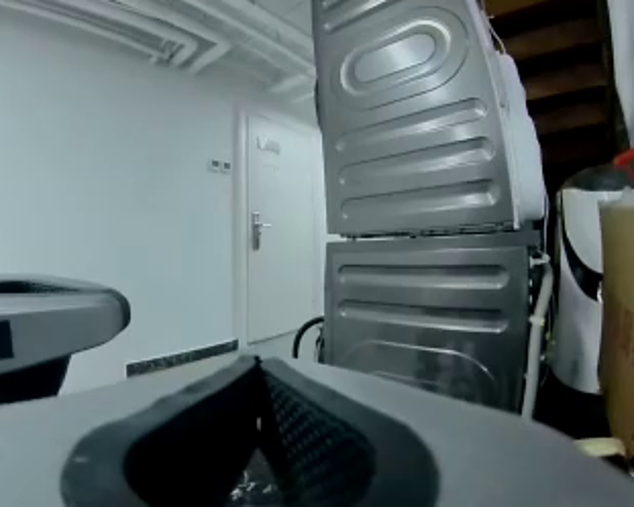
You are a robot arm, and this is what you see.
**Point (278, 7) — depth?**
185.3 cm.

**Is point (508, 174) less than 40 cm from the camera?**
No.

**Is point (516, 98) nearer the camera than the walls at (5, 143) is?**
Yes.

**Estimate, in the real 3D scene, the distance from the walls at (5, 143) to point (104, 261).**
97.6 cm.

